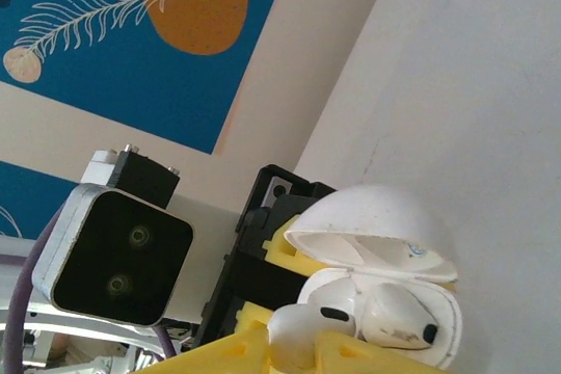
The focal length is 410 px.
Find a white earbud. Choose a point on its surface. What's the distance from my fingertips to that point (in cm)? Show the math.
Where the fingertips would meet: pixel (293, 347), depth ≈ 9.4 cm
White earbud: pixel (295, 325), depth ≈ 9.0 cm
Ahead = object depth - fingertip depth = 9.0 - 9.4 = -0.4 cm
Right of the fingertips ≈ 0.0 cm
Down from the fingertips ≈ -0.6 cm
Distance = √(ahead² + right² + down²) = √((-0.4)² + 0.0² + (-0.6)²) = 0.7 cm
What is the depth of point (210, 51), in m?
0.644
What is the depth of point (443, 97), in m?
0.411
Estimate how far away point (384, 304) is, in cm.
8.7
